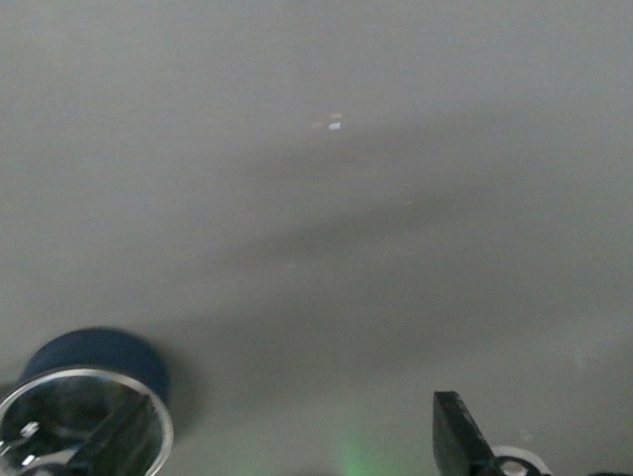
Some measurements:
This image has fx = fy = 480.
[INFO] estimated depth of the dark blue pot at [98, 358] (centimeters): 49
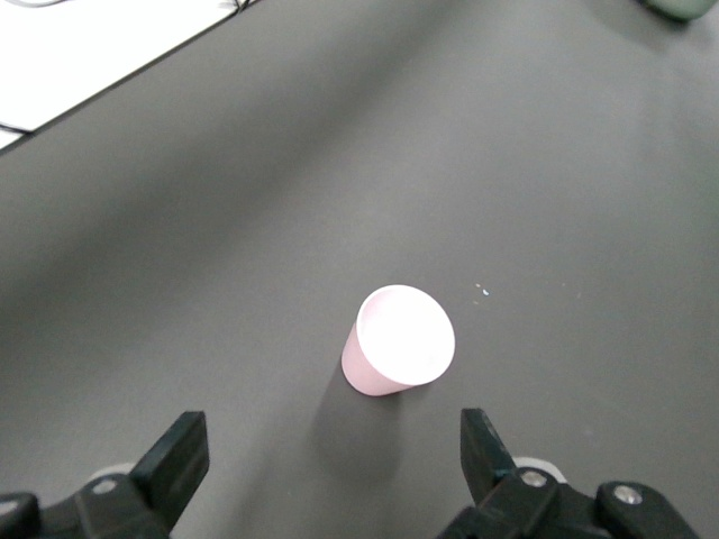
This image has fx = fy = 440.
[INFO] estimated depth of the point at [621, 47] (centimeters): 88
